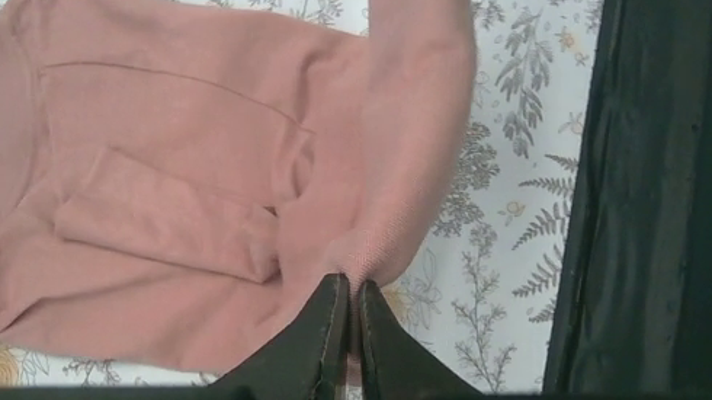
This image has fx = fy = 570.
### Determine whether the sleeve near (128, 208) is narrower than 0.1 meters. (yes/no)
Yes

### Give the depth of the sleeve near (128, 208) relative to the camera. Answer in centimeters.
The camera is 36.0 centimeters from the sleeve near (128, 208).

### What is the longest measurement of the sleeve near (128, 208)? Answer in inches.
It's about 5.3 inches long.

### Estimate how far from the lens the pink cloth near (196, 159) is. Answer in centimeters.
The depth is 36.9 centimeters.

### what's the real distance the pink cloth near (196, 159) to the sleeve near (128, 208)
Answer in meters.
Roughly 0.053 meters.

